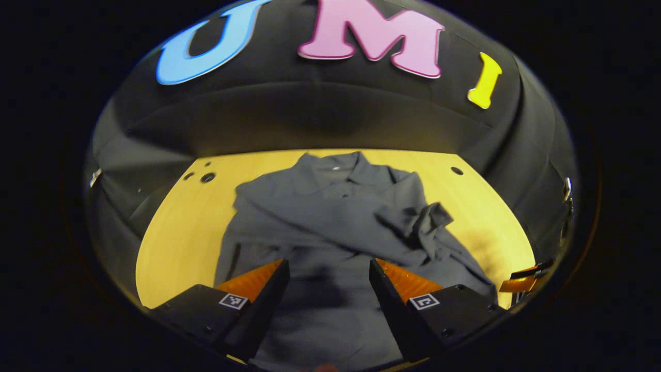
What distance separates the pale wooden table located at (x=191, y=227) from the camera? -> 26.5 cm.
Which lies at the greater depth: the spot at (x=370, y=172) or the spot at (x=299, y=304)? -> The spot at (x=370, y=172).
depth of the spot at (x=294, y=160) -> 46.2 cm.
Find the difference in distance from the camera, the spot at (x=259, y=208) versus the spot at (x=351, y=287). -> 12.4 cm.
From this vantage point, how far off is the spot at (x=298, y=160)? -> 43.5 cm.
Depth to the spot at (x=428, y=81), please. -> 27.1 cm.
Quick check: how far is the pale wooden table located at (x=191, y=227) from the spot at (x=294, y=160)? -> 34.4 cm.
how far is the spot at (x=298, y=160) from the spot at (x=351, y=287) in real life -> 36.2 cm.
